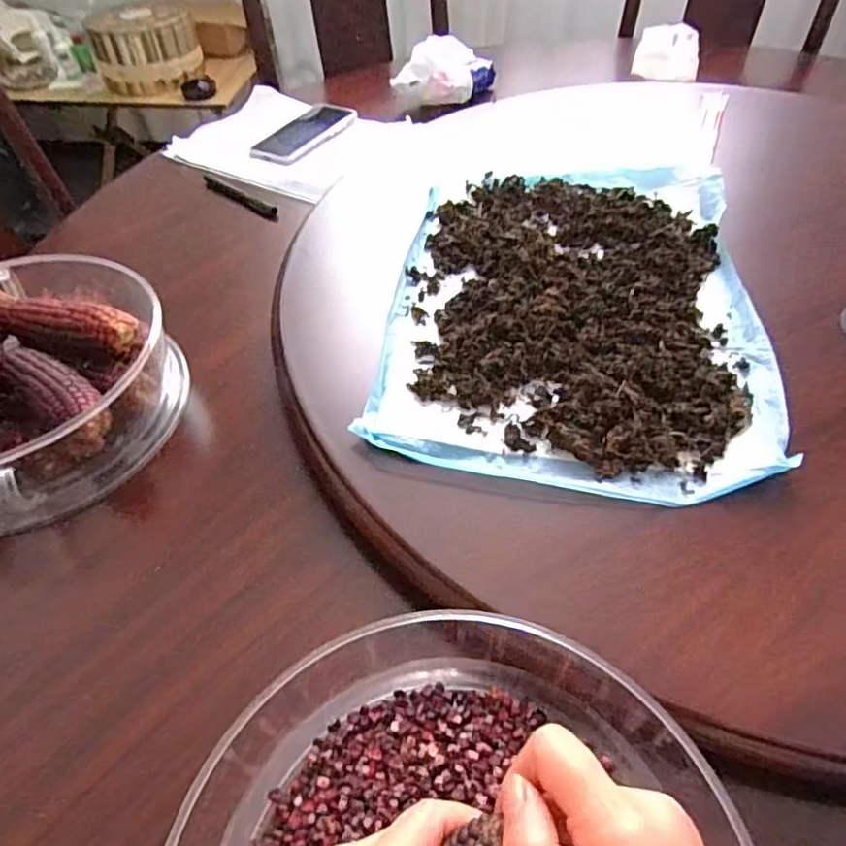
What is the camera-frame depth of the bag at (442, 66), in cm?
91.7
